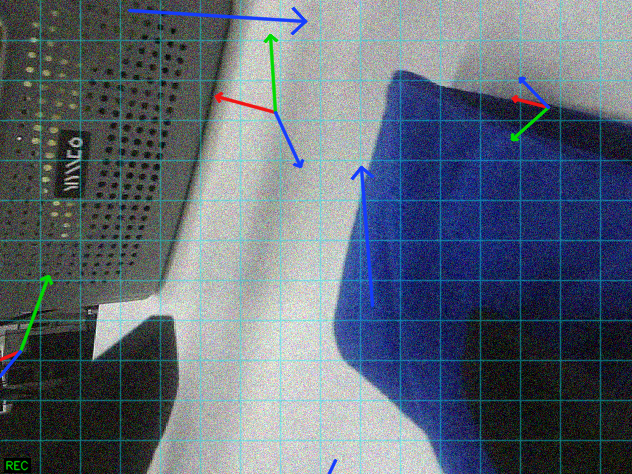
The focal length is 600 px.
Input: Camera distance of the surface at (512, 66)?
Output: The surface at (512, 66) sits about 20.0 cm away.
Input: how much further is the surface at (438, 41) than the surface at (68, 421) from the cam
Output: I'd say 13.4 cm.
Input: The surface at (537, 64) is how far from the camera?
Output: That's 19.2 cm.
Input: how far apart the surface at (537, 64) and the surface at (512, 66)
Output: The distance is about 1.0 cm.
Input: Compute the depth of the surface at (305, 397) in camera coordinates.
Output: It's about 30.0 cm away.
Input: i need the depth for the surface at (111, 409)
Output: Approximately 10.9 cm.
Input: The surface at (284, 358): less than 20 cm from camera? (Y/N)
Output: N
